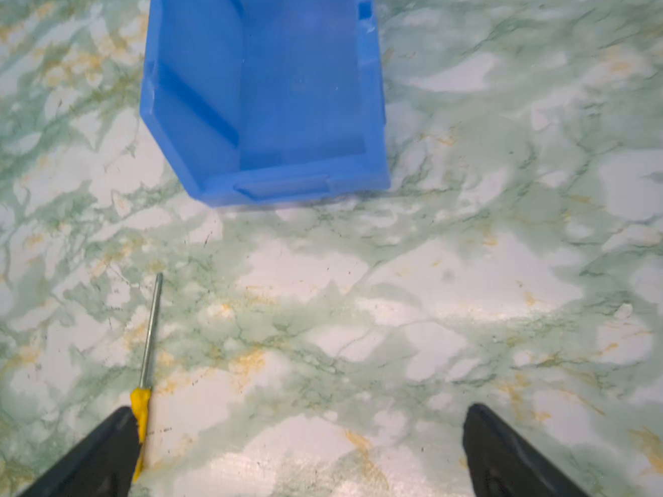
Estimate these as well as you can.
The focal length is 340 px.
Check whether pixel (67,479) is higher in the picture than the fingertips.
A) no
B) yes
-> A
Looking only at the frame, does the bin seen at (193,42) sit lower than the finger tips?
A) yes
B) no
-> B
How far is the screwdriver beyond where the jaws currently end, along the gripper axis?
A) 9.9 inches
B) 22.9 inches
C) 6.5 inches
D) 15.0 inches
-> C
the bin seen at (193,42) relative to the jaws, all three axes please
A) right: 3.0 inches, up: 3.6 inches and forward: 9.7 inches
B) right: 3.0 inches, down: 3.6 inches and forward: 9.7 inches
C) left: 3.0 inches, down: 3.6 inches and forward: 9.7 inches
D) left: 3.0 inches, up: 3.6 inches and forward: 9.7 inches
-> D
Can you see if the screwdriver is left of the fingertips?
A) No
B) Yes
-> B
